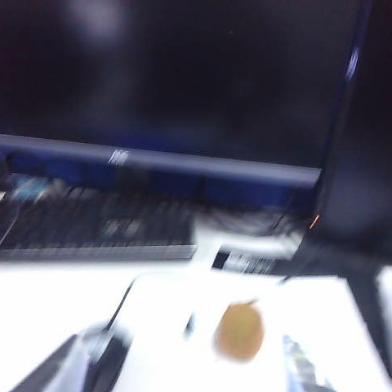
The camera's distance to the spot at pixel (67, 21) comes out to 47 cm.
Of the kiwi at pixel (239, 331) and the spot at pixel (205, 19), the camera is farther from the spot at pixel (205, 19).
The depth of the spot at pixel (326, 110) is 49 cm.
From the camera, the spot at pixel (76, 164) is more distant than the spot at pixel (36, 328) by 22 cm.
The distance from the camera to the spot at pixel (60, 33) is 48 cm.
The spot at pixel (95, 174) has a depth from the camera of 68 cm.
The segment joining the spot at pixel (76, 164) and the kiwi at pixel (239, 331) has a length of 43 cm.
